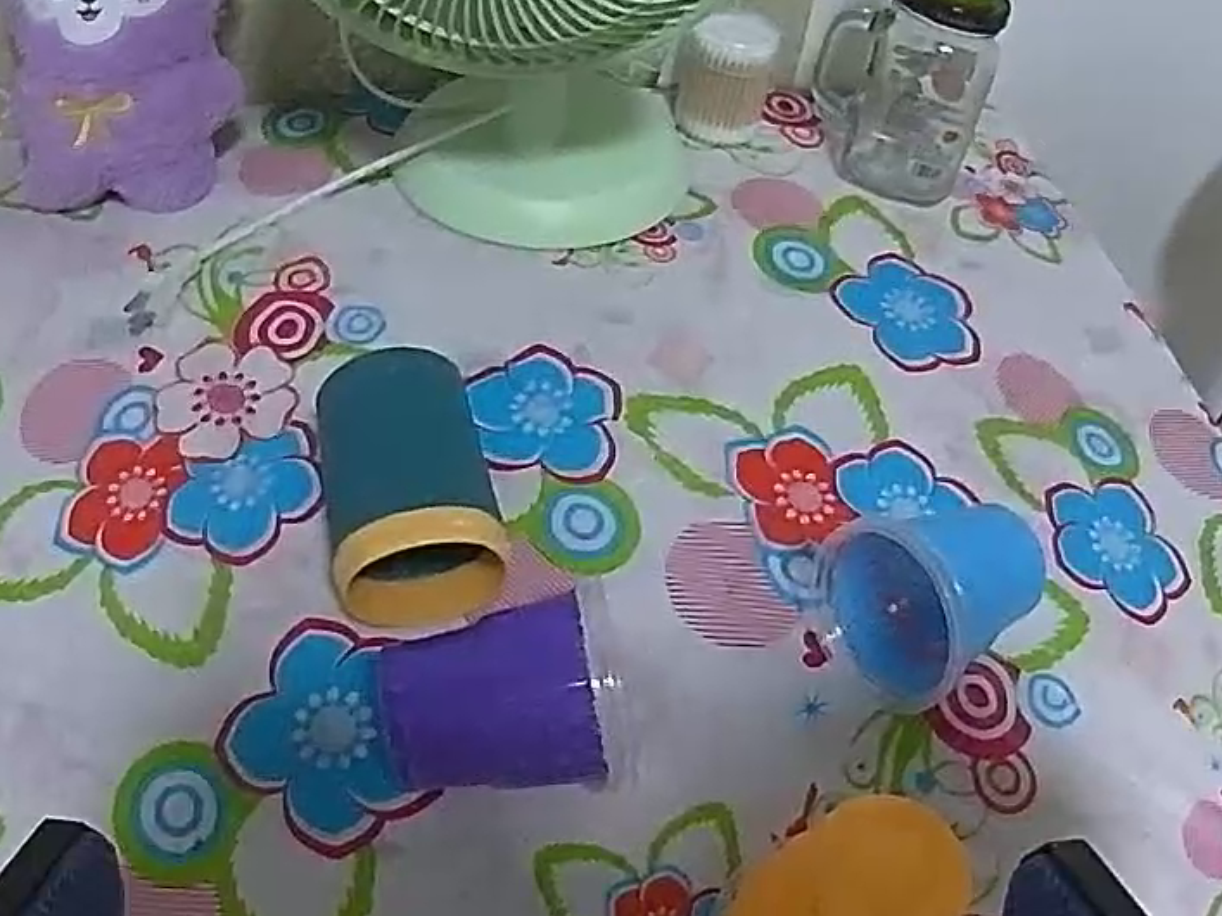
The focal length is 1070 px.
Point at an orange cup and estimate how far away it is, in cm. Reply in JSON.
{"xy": [846, 913], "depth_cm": 28.5}
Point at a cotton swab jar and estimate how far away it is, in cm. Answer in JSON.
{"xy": [725, 78], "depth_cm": 60.6}
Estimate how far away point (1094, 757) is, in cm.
40.6
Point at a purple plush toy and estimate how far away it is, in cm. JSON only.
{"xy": [120, 14], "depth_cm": 48.2}
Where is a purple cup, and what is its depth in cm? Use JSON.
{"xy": [491, 706], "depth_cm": 34.2}
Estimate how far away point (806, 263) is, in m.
0.577
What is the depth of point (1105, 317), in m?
0.581
